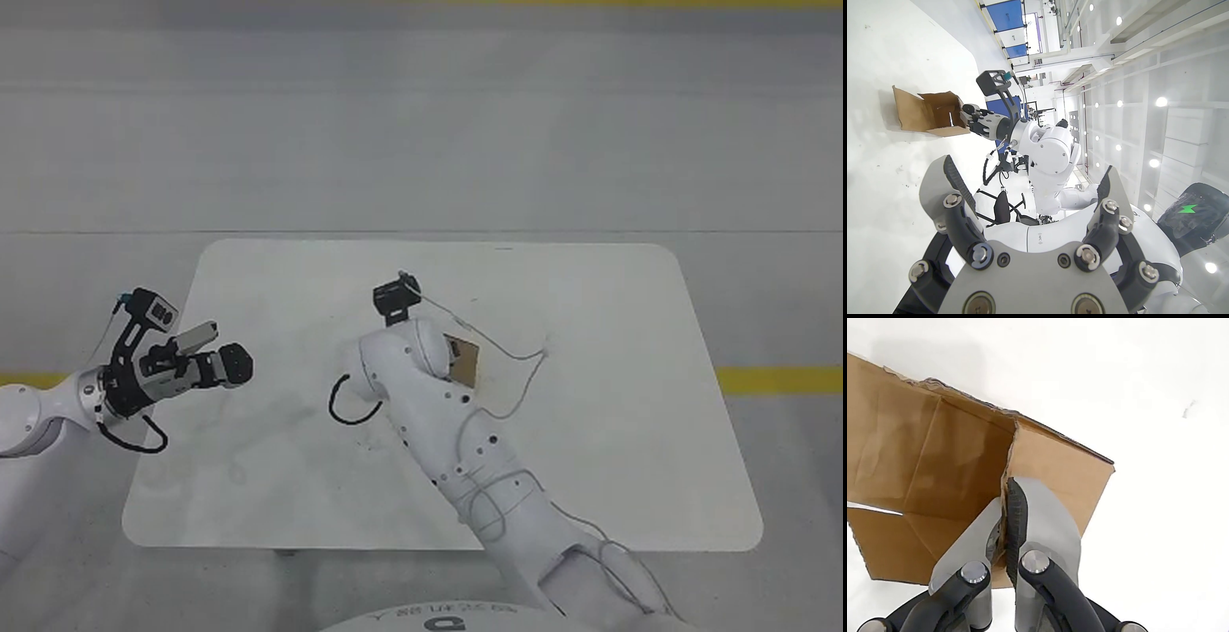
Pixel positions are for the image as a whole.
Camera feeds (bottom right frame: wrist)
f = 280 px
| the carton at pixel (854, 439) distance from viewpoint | 158 mm. |
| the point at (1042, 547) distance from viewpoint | 87 mm. |
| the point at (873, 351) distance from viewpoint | 161 mm. |
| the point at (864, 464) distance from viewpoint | 163 mm. |
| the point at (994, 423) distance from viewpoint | 198 mm. |
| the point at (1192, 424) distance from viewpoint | 294 mm. |
